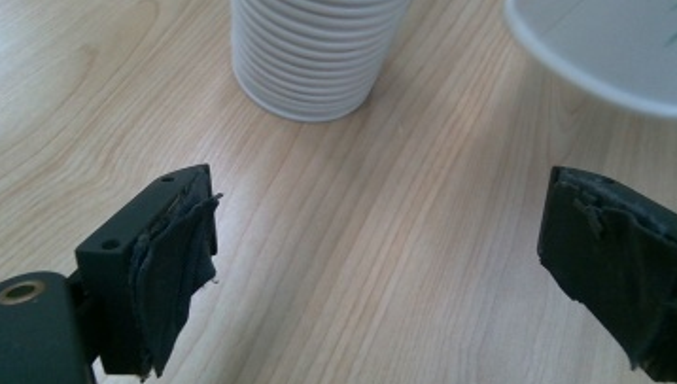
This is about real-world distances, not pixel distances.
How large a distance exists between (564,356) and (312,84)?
0.154 meters

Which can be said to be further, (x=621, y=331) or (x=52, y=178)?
(x=52, y=178)

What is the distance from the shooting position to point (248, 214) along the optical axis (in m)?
0.169

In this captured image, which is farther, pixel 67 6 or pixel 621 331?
pixel 67 6

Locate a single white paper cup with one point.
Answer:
[624,19]

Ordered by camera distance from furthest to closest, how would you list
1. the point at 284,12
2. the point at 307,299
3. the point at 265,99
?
the point at 265,99
the point at 307,299
the point at 284,12

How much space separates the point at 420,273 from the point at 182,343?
9.6cm

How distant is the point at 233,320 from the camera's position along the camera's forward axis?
15.1cm

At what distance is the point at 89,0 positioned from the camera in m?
0.197

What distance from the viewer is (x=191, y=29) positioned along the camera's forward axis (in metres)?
0.203

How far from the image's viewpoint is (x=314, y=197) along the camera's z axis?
17.8cm

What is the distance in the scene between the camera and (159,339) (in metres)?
0.073

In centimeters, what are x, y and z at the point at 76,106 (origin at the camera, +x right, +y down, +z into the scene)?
(-11.2, -3.6, 17.2)

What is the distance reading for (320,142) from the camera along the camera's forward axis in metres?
0.191

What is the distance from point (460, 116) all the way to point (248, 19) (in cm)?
11.9

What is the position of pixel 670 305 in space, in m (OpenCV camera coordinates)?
(0.050, 0.017, 0.062)

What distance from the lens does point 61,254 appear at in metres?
0.147

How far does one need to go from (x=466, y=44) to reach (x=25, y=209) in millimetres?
232
